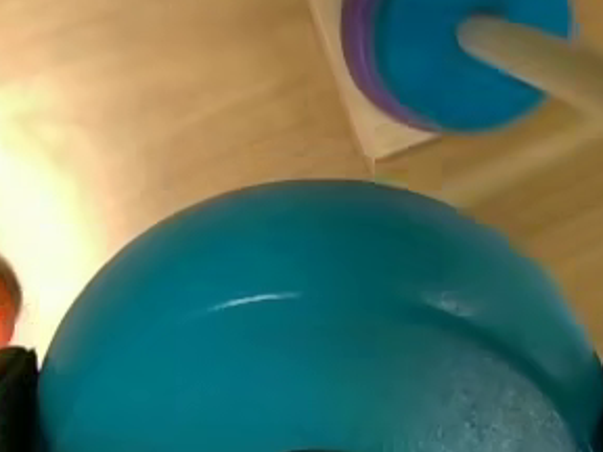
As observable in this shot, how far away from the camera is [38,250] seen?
0.32 metres

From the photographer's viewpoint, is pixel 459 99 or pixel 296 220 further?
pixel 459 99

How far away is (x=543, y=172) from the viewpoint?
0.34 m

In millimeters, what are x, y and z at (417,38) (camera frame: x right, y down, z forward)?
(37, -59, 254)

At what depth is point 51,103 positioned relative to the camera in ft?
0.97

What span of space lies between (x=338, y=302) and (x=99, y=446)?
1.04 inches

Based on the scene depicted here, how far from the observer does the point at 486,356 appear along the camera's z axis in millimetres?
72

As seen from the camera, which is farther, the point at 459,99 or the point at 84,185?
the point at 84,185

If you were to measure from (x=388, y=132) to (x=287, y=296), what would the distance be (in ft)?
0.80

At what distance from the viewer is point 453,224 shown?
78 mm

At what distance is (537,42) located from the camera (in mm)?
212

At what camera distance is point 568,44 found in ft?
0.66

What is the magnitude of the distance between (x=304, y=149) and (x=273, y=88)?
0.03m

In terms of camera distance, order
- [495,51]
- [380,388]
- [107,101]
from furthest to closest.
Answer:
[107,101] > [495,51] > [380,388]

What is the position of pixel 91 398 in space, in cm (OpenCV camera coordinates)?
(-1.9, 1.5, 7.6)

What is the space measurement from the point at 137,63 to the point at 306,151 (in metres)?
0.07

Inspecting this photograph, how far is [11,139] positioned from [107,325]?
24.4 centimetres

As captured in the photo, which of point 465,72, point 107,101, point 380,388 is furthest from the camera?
point 107,101

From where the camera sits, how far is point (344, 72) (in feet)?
0.97

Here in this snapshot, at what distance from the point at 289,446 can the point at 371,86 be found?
0.696ft

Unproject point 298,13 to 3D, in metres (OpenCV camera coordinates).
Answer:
(-0.001, -0.080, 0.300)

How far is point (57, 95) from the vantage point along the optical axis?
11.66 inches

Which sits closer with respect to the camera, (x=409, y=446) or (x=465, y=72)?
(x=409, y=446)
